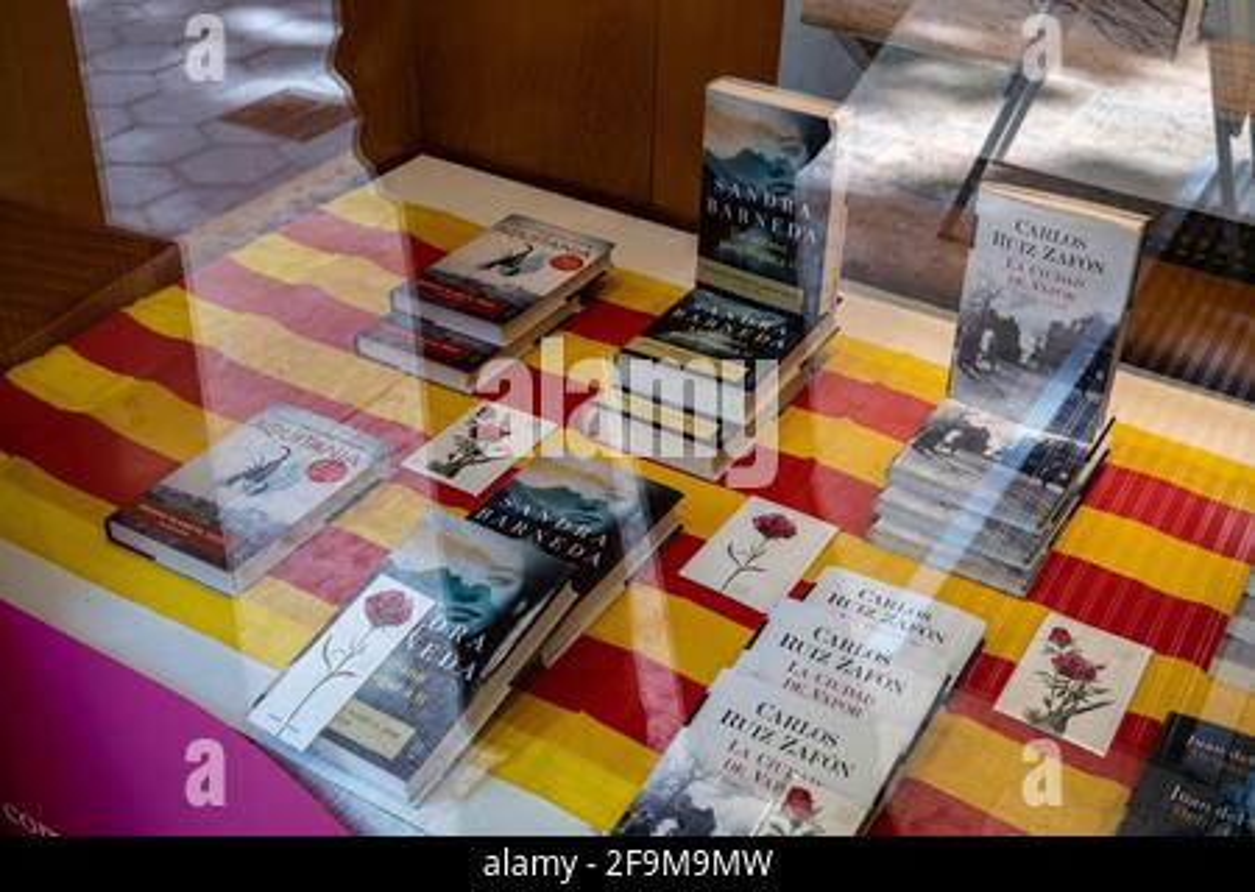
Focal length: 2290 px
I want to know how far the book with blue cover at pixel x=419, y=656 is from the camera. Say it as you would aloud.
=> five feet
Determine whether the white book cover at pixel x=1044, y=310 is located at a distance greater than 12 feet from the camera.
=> no
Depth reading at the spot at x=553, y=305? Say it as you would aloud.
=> seven feet
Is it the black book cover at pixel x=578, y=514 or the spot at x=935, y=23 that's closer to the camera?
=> the black book cover at pixel x=578, y=514
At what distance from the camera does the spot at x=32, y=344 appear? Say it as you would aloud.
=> six feet
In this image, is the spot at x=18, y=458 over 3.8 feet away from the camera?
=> yes
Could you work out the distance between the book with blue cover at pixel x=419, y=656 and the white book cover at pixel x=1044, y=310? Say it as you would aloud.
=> two feet
